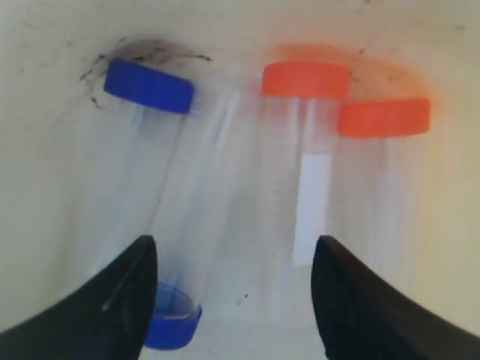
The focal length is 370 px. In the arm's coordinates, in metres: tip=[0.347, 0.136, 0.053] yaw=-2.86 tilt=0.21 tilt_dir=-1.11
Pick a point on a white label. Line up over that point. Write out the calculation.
White label: pixel (313, 185)
Where the gripper would land: (240, 214)
Offset right in the image ≈ 0.034 m
Offset up in the image ≈ 0.015 m
Image right, in the arm's axes = (cos(yaw), sin(yaw)) = (cos(-2.86), sin(-2.86)) = (-0.961, -0.278)
Image up, in the arm's axes = (-sin(yaw), cos(yaw)) = (0.278, -0.961)
Move = offset right × image right + offset up × image up = 0.034 × (-0.961, -0.278) + 0.015 × (0.278, -0.961) = (-0.029, -0.024) m
New position = tip + move = (0.347, 0.136) + (-0.029, -0.024) = (0.318, 0.112) m
Length of the move = √((-0.029)² + (-0.024)²) = 0.038 m
Lined up before the move (within 0.02 m)? 0.038 ≥ 0.02, so no
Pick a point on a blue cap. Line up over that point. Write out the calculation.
Blue cap: pixel (142, 85)
Where the gripper would land: (240, 214)
Offset right in the image ≈ -0.039 m
Offset up in the image ≈ 0.057 m
Image right, in the arm's axes = (cos(yaw), sin(yaw)) = (cos(-2.86), sin(-2.86)) = (-0.961, -0.278)
Image up, in the arm's axes = (-sin(yaw), cos(yaw)) = (0.278, -0.961)
Move = offset right × image right + offset up × image up = -0.039 × (-0.961, -0.278) + 0.057 × (0.278, -0.961) = (0.053, -0.044) m
New position = tip + move = (0.347, 0.136) + (0.053, -0.044) = (0.400, 0.092) m
Length of the move = √(0.053² + (-0.044)²) = 0.069 m
Lined up before the move (within 0.02 m)? 0.069 ≥ 0.02, so no
